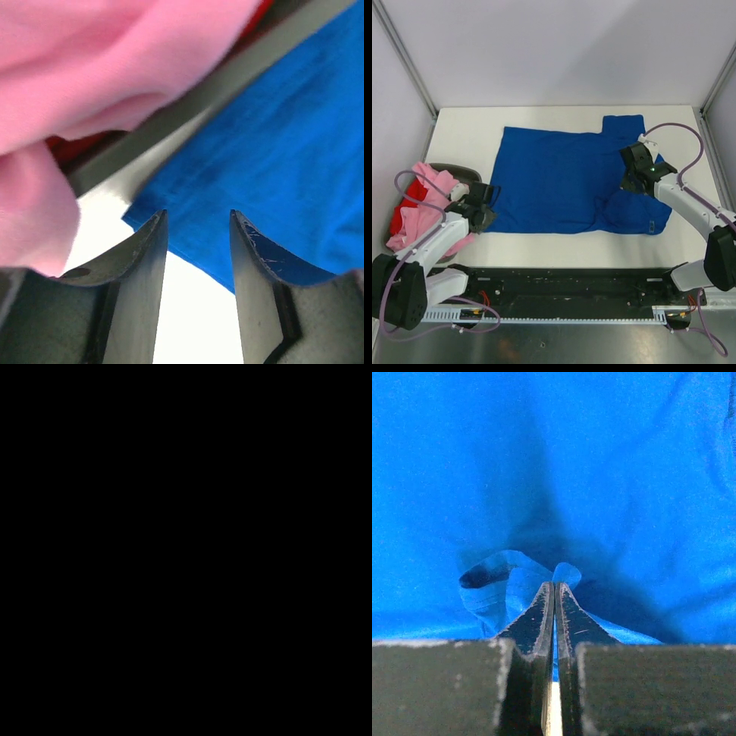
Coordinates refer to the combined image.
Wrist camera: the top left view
Query: farther from camera: the blue hem at column 207, row 235 or the pink cloth at column 71, row 75?
Result: blue hem
Query: Which one is closer to the lens, the surface at column 344, row 41 or the surface at column 0, row 214, in this image?
Result: surface at column 0, row 214
Query: Report the depth value at the surface at column 345, row 47. Report lengths in millimetres. Roughly is fine.
Result: 148
Query: Estimate the camera's range to the surface at column 334, row 20. Report lengths in millimetres. Roughly is fine.
Result: 143
Query: Now determine: the surface at column 209, row 292 or the surface at column 196, row 14, which is farther from the camera?
Result: surface at column 209, row 292
Query: How far away does the surface at column 228, row 145 sit from the point where this was shot (millimetres)? Roughly is fine.
Result: 164
